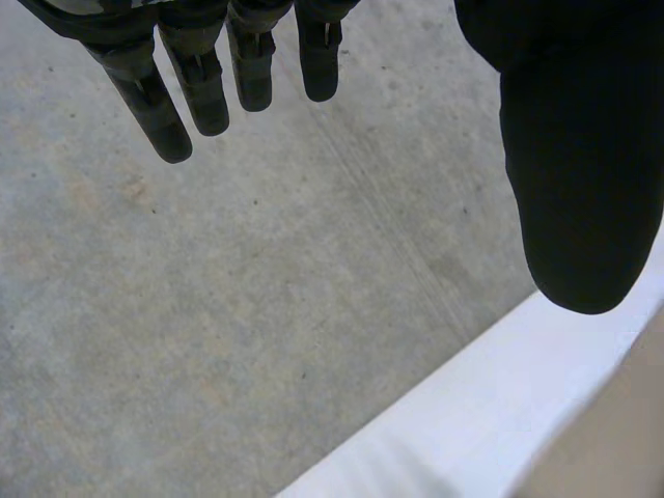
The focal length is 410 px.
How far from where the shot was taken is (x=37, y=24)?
0.472 metres

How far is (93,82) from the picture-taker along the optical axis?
483mm

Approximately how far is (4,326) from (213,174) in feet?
0.953

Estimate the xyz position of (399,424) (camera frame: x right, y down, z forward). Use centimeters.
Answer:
(7.9, 20.5, 48.1)

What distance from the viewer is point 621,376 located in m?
0.360

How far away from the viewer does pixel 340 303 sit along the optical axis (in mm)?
530

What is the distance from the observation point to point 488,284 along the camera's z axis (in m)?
0.569

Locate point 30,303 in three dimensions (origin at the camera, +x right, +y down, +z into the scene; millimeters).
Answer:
(-346, 59, 462)

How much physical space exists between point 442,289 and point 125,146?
44.4cm

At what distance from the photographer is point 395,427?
481 millimetres

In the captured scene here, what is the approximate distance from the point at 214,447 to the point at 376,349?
234 millimetres

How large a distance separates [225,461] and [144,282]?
23.9 cm

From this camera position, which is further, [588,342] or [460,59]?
[460,59]

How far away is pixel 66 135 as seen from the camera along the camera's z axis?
47.6cm

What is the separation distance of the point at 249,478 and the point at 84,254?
1.102 ft

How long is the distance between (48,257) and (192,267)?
0.161 meters

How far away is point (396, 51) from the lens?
56.1 centimetres

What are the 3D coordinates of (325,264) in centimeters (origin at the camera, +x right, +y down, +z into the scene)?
(-1.0, 1.5, 52.9)

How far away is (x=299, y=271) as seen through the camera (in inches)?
20.56
